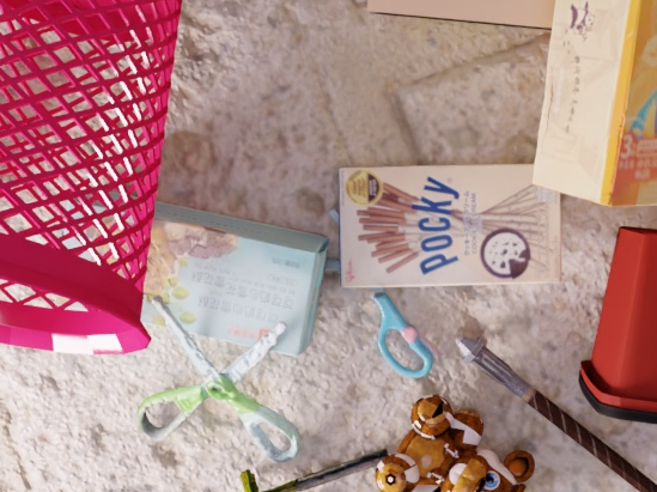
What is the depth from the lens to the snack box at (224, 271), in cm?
74.3
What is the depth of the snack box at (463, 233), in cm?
74.3
